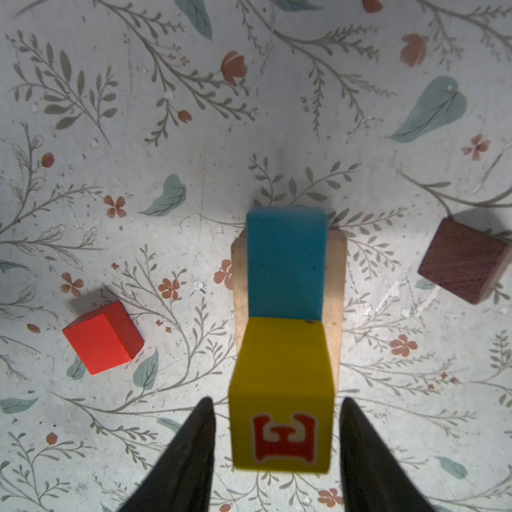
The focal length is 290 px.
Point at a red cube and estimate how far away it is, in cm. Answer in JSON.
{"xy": [103, 335], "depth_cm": 15.7}
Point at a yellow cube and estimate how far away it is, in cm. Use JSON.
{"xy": [282, 391], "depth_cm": 7.7}
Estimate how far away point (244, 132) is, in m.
0.14
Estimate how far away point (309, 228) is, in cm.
10.3
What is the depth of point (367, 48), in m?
0.12
